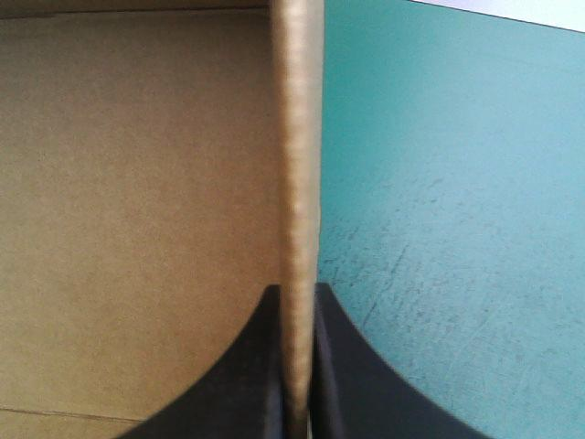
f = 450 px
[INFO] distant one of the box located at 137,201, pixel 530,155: pixel 530,155
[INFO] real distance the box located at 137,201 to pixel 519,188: 0.354 m
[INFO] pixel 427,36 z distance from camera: 0.500 m
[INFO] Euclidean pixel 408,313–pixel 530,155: 0.187 m
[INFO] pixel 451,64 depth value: 0.479 m
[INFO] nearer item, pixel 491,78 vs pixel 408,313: pixel 408,313
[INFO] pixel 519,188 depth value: 0.409 m
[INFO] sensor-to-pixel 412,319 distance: 0.379 m
